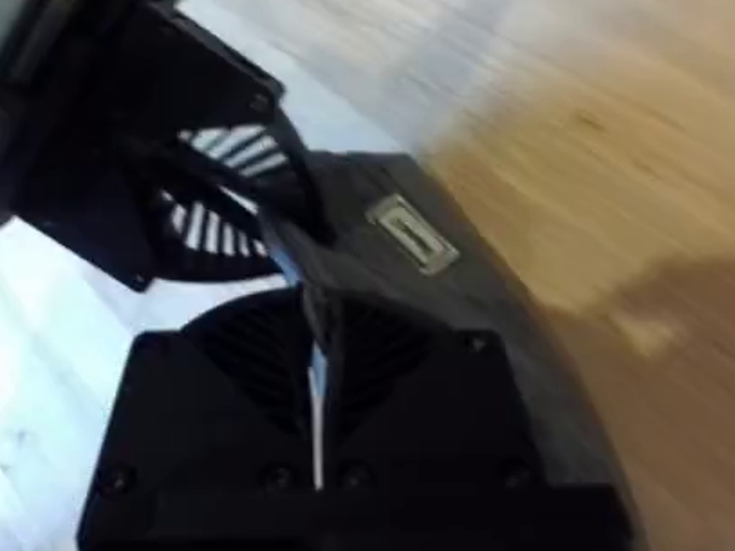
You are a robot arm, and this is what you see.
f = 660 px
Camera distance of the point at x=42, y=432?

It's 40.5 cm away.

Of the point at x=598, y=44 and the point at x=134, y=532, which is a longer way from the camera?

My answer is the point at x=598, y=44.

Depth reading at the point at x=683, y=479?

27.4 cm.

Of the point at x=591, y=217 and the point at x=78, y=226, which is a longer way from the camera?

The point at x=591, y=217 is more distant.

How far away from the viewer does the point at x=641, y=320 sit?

Around 28.3 cm.

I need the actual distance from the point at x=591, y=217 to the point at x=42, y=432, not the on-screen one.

~34.4 cm

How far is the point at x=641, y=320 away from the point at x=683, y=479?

About 6.3 cm, straight-line.

